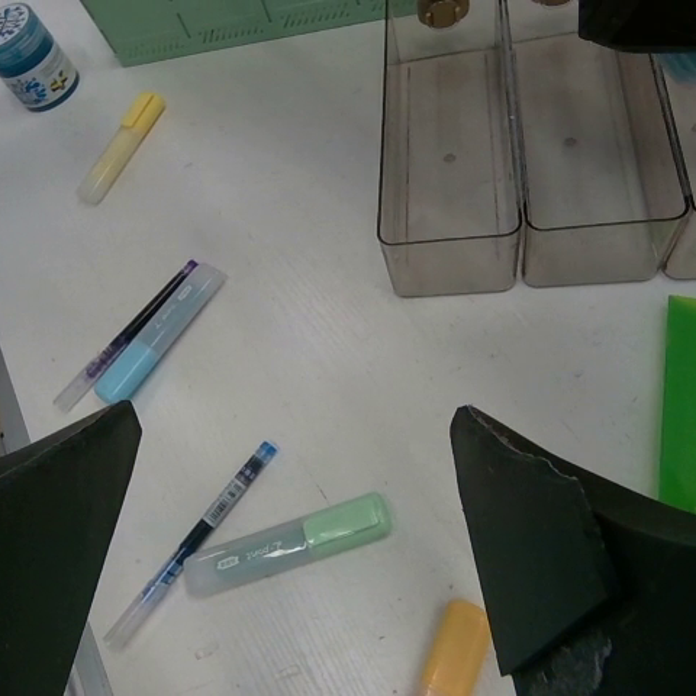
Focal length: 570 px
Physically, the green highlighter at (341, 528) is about 0.120 m in length.
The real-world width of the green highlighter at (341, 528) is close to 0.024 m.
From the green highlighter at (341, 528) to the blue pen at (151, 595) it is 0.118 m.
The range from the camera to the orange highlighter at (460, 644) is 0.262 m.
